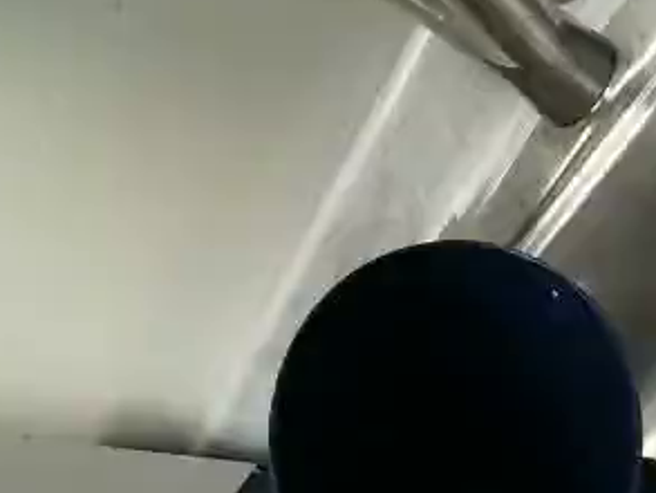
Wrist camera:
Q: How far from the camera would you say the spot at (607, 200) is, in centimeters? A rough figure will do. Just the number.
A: 32
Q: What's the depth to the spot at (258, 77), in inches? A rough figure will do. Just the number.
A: 17
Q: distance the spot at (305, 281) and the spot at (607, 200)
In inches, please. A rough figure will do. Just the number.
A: 11
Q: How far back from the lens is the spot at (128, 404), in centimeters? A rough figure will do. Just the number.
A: 60
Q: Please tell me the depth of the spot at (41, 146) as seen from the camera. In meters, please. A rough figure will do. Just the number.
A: 0.45
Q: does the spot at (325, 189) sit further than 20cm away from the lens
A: Yes
